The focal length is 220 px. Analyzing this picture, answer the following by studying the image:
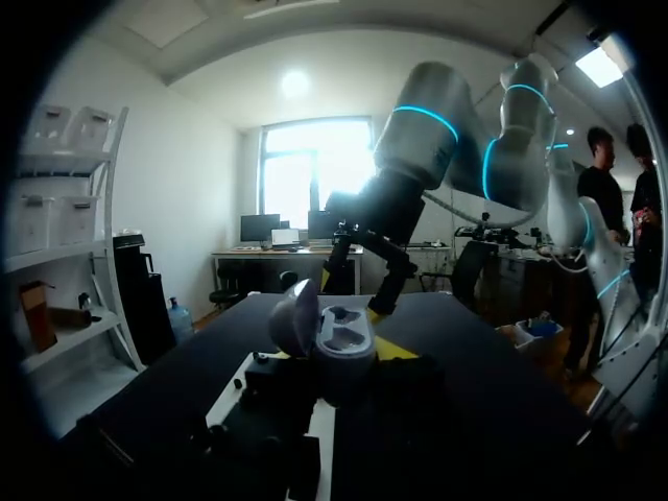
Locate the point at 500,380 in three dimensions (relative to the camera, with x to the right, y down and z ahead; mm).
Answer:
(237, 189, 228)

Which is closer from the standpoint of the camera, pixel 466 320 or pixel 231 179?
pixel 466 320

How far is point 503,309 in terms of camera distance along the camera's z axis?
4.960 feet

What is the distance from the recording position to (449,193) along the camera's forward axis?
280.8cm

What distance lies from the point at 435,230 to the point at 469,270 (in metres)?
1.649

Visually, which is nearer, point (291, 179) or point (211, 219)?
point (211, 219)

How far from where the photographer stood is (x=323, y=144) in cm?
283.2

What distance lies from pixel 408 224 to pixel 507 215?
3140 millimetres

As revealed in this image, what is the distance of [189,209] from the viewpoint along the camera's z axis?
6.198ft

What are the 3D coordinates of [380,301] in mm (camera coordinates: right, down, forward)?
(42, 52, 245)

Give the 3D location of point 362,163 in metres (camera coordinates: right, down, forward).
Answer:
(0.259, -1.259, 2.821)

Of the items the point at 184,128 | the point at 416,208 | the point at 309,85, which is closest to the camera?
the point at 416,208

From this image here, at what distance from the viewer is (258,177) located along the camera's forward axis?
2.901 metres

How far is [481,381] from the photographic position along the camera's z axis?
0.240 metres

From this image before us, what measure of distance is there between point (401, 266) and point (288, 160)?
3136mm

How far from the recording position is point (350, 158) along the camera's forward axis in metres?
2.828

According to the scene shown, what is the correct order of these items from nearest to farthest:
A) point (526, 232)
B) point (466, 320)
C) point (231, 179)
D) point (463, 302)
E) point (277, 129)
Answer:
point (466, 320) < point (463, 302) < point (526, 232) < point (231, 179) < point (277, 129)

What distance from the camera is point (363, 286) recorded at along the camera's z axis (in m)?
2.742

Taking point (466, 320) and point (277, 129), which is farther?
point (277, 129)

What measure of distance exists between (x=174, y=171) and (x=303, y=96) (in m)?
1.690

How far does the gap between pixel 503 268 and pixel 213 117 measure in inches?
141.76

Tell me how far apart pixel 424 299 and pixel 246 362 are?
529 mm

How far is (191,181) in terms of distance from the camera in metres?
1.872
